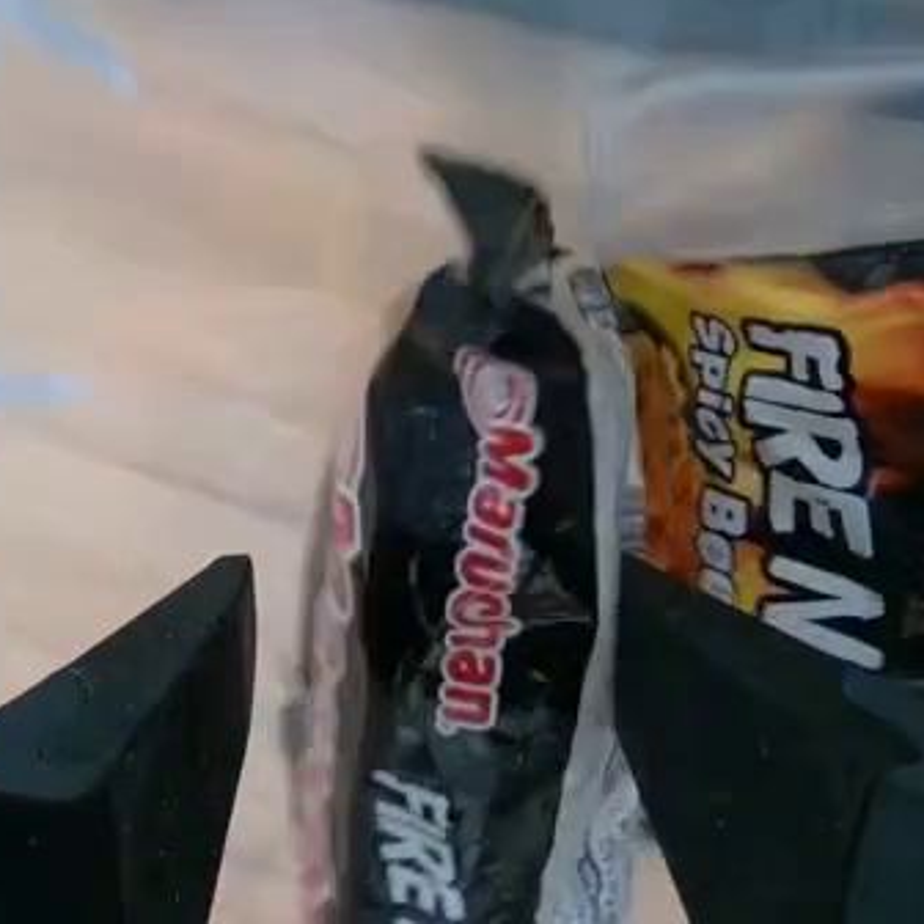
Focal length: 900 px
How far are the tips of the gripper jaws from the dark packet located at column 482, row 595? 18 millimetres from the fingertips.
